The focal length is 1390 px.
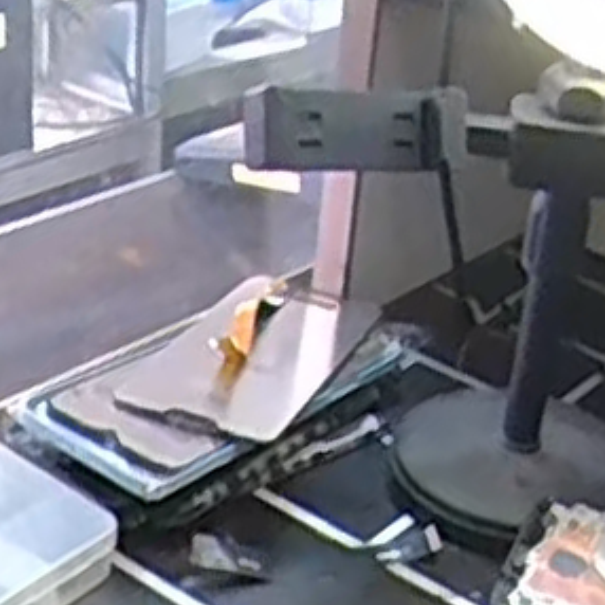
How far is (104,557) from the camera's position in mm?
519

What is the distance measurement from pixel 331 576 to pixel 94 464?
100 mm

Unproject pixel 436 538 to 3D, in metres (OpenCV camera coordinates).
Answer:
(0.053, 0.092, 0.543)

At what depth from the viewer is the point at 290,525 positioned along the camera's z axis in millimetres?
562

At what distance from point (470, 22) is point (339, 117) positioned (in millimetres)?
118

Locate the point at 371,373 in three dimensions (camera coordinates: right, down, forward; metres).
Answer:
(0.031, 0.032, 0.623)

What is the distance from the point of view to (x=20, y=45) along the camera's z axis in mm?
1751

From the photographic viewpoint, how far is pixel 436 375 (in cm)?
67.2

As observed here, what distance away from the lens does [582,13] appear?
465mm

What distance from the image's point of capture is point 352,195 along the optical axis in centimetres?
66.7

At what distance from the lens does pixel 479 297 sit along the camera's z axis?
2.354ft

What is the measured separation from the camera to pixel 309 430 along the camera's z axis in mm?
597

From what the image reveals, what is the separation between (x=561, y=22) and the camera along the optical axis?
0.47m

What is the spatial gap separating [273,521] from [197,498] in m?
0.03

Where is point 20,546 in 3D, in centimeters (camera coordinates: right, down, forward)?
(-10.2, 8.9, 51.5)

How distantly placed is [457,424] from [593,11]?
0.20 metres
